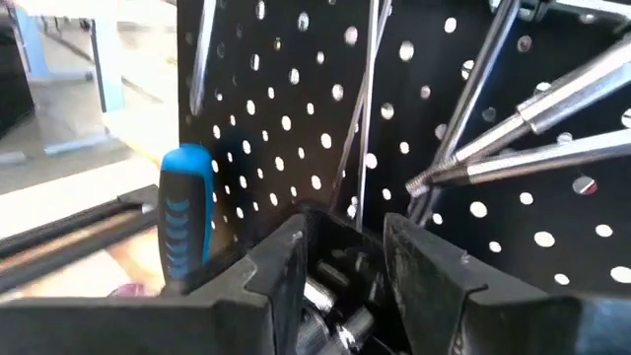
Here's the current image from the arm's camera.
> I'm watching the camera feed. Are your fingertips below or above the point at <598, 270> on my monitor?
above
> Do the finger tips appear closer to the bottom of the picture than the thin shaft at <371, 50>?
yes
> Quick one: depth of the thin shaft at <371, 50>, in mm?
132 mm
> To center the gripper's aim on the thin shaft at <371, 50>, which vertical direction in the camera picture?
up
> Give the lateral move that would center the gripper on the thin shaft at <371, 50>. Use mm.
right by 13 mm
